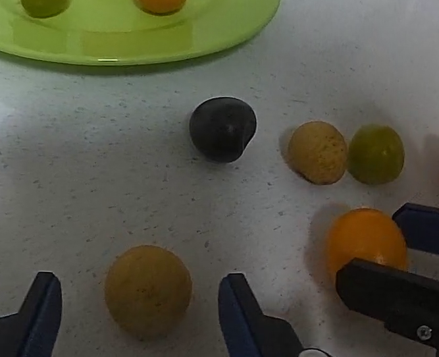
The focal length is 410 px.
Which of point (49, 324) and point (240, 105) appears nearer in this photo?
point (49, 324)

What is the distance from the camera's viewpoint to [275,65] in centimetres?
22.0

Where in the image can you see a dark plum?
(221, 129)

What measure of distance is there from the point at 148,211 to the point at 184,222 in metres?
0.014

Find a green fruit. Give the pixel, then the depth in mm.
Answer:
(376, 155), 173 mm

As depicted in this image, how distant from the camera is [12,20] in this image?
0.590 ft

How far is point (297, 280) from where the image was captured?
15.1 cm

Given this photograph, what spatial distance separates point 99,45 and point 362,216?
137 mm

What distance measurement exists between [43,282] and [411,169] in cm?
18.7

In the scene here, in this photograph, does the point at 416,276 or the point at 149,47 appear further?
the point at 149,47

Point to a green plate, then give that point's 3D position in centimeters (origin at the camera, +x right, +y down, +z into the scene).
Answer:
(230, 29), at (0.8, -7.7, 20.2)

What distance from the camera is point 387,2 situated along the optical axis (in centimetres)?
32.1

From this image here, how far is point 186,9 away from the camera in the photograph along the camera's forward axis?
22.5 centimetres

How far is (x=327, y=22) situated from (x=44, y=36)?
0.191 m

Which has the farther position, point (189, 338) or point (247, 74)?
point (247, 74)

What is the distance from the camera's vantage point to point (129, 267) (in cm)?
11.6

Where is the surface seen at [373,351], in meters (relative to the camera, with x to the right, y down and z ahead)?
(0.063, 0.066, 0.141)

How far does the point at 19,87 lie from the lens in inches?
6.75

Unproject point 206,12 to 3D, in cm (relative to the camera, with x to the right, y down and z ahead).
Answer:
(-0.4, -9.6, 22.2)

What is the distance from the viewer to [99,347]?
12.0 centimetres

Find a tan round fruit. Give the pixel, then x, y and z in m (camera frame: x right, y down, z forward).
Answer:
[148,291], at (-0.020, 0.033, 0.112)

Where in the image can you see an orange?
(365, 238)
